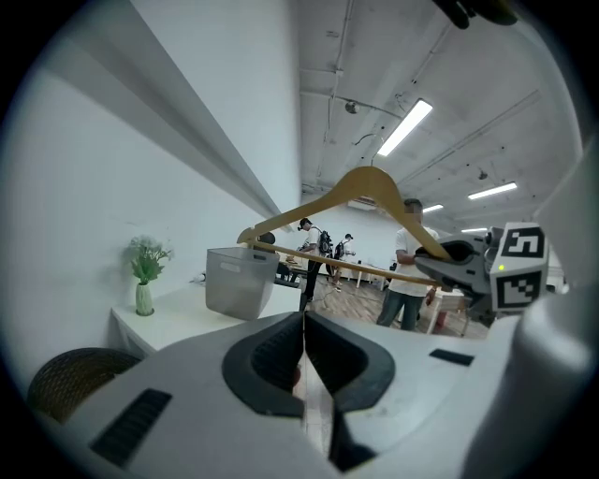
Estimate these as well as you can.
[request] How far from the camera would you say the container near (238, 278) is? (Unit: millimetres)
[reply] 456
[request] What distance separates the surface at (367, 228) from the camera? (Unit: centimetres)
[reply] 507.0
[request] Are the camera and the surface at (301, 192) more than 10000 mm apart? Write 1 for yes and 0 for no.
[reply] 0
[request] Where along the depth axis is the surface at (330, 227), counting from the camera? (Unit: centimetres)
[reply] 511.9
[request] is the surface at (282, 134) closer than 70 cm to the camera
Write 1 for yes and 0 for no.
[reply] 0
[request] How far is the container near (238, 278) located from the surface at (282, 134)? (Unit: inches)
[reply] 59.0
